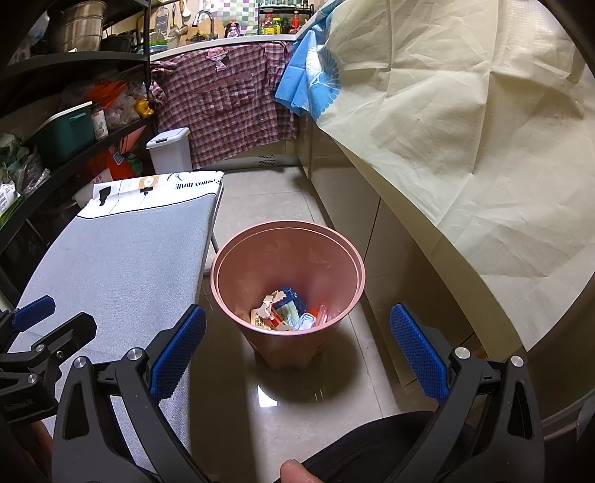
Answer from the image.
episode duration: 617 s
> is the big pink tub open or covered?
It's open at the top.
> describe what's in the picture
A gripper's view of a narrow kitchen area with a pink tub holding a few wrappers on a shiny tiled floor, a grey padded board and shelves on the left, a checked cloth at the back and a large cream sheet on the right.
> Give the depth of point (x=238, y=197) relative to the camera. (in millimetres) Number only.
1085
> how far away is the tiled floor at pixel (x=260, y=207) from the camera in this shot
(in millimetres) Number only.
1019
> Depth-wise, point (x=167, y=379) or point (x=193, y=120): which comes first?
point (x=167, y=379)
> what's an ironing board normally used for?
It gives you a flat padded surface for ironing clothes.
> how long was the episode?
617 s
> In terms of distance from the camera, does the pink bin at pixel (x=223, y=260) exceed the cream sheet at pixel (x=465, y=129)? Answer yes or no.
Yes.
